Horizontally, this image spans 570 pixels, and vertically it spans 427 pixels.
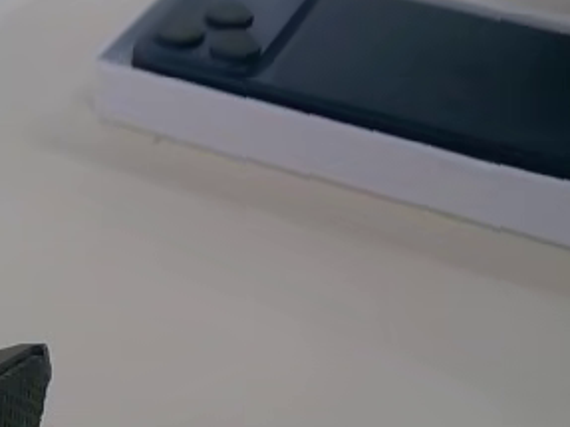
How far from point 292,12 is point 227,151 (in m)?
0.055

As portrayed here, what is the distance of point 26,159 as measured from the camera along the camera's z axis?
240mm

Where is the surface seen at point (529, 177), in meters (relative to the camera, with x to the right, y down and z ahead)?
(0.065, -0.009, 0.216)

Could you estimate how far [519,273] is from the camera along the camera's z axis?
0.216m

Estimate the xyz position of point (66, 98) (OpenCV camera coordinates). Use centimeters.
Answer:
(-7.3, -3.8, 26.5)

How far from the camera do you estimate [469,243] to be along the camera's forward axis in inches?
8.80

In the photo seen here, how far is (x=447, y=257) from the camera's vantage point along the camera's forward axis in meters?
0.218

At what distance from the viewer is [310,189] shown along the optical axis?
0.776ft

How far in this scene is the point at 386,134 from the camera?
0.229 metres

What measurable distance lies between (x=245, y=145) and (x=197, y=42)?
0.036m

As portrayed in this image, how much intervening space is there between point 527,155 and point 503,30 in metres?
0.070

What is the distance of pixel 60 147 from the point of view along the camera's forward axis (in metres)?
0.245

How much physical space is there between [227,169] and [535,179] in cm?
8.9

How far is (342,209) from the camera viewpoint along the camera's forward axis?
0.231m

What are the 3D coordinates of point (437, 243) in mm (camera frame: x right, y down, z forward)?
(43, 9, 223)

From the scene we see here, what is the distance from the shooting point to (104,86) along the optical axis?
247 mm
